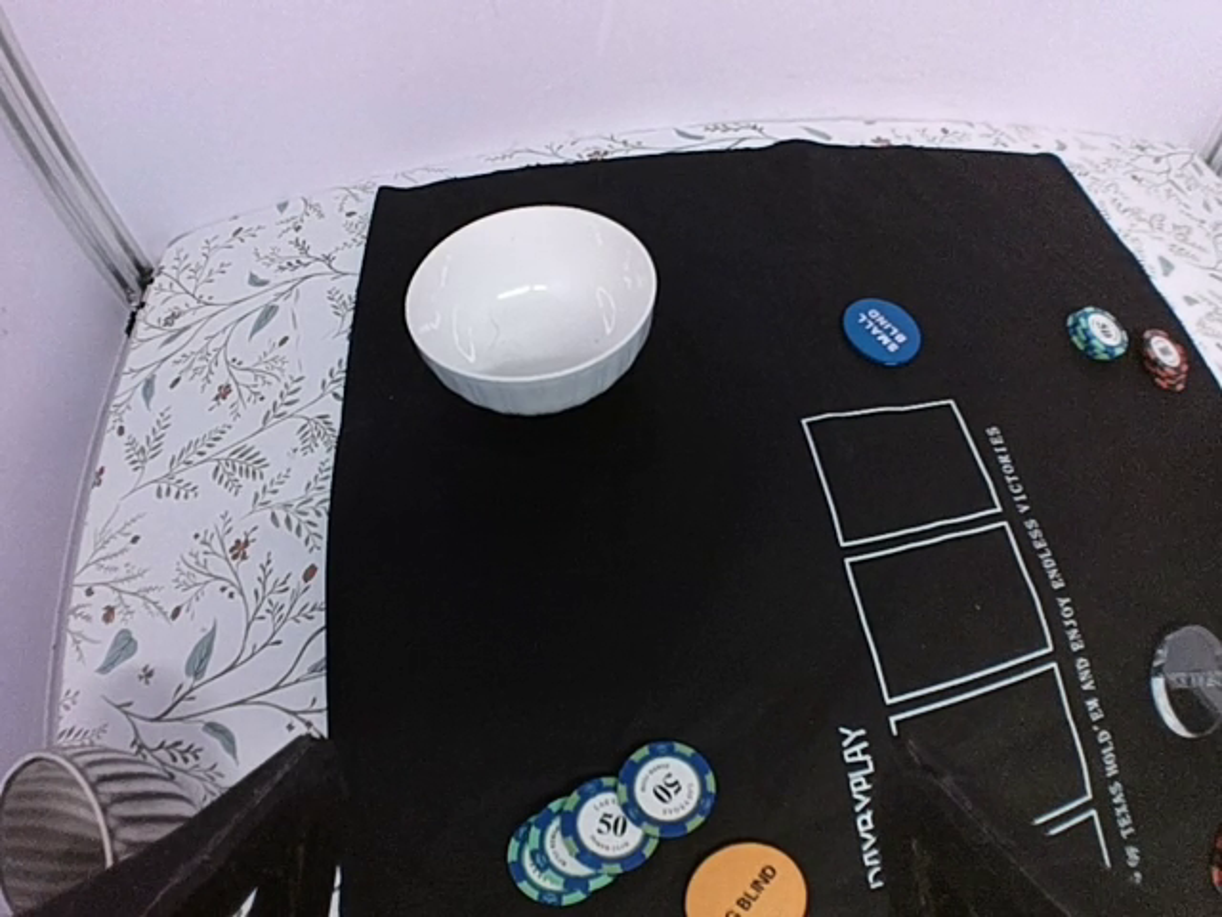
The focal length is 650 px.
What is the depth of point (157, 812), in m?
0.188
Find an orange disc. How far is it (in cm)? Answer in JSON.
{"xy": [745, 879], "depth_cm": 21.5}
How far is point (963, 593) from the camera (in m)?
0.272
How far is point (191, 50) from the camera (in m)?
0.332
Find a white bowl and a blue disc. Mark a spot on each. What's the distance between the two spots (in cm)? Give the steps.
White bowl: at (527, 306), depth ≈ 34.2 cm
Blue disc: at (881, 329), depth ≈ 35.4 cm
Offset in the image plane ≈ 20.3 cm
Depth offset = 35.4 − 34.2 = 1.2 cm
Distance = √(offset in the image plane² + depth offset²) = √(20.3² + 1.2²) = 20.3 cm
